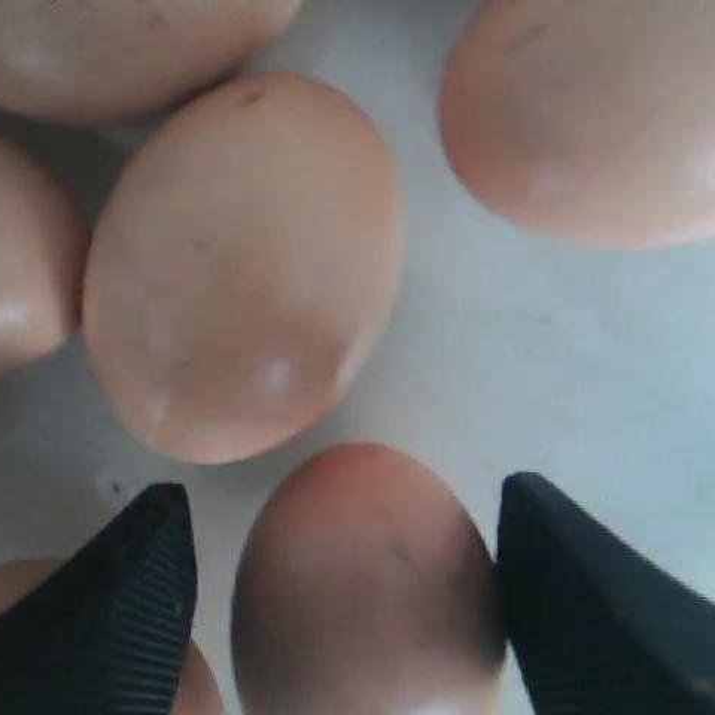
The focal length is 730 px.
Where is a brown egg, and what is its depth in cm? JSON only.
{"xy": [245, 261], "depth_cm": 9.0}
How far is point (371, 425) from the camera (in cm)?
14.5
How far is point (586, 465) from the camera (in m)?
0.15
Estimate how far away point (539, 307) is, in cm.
13.9
